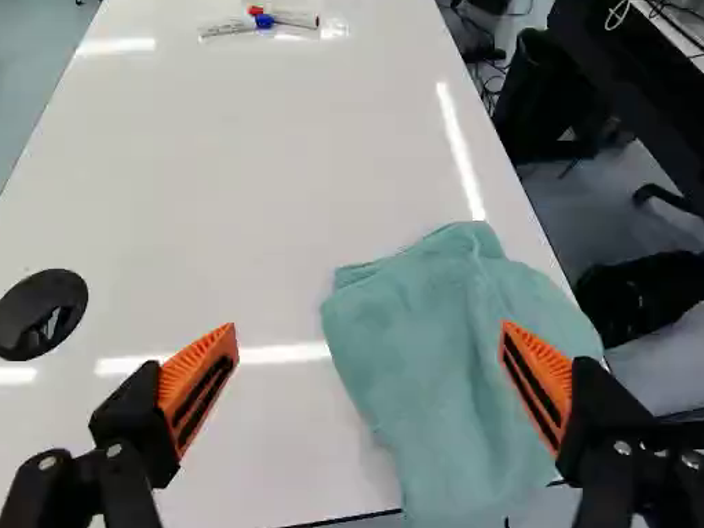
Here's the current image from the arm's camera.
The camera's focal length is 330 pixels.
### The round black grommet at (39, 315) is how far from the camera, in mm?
The depth of the round black grommet at (39, 315) is 310 mm.

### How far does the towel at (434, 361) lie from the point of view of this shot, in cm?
The towel at (434, 361) has a depth from the camera of 25.9 cm.

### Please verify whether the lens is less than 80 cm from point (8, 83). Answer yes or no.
No.

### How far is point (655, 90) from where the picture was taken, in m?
The camera sees point (655, 90) at a depth of 0.584 m.

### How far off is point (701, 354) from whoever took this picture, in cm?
From the viewpoint of this photo, point (701, 354) is 103.6 cm away.

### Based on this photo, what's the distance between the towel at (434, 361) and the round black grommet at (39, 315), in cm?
A string stretched from the towel at (434, 361) to the round black grommet at (39, 315) would measure 35.9 cm.

